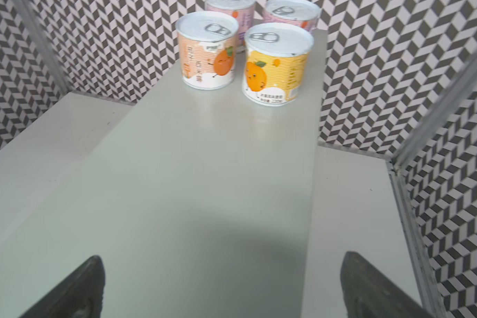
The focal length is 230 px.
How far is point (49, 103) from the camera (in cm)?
87.1
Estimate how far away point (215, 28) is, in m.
0.277
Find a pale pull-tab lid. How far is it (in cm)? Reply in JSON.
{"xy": [270, 37], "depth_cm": 26.0}
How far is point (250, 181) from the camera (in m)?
0.207
